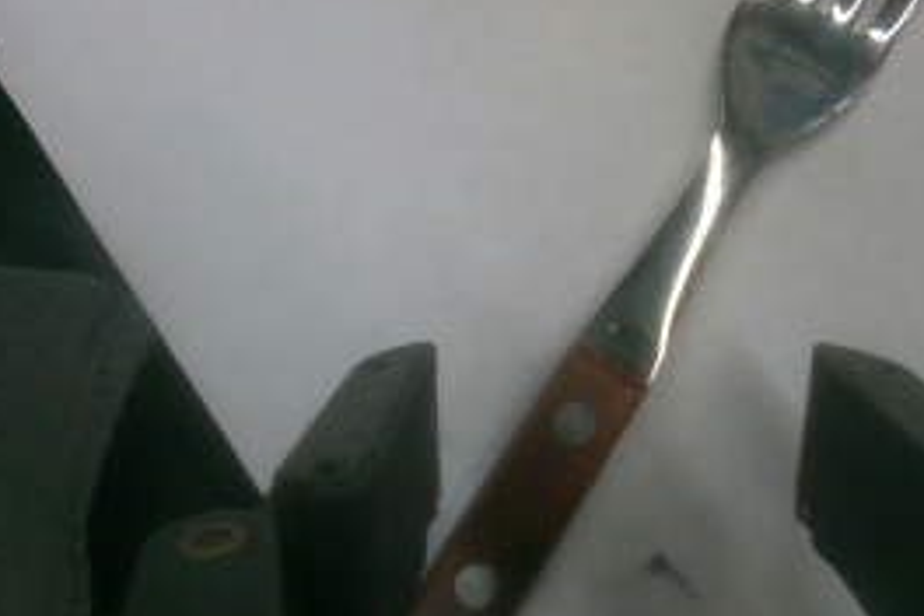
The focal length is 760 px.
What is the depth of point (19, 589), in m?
0.169
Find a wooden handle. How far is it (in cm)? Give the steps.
Pixel: (512, 523)
Edge pixels: (442, 548), (523, 596)
Size in pixels = √((523 − 442)² + (596 − 548)²) = 94 px
Physical size ≈ 1.4 cm
Distance from the camera = focal length × physical size ÷ size in pixels = 760 × 1.4 ÷ 94 = 11.3 cm
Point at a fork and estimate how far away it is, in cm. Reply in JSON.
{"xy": [817, 22], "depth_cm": 12.1}
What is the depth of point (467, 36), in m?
0.126
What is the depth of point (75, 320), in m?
0.182
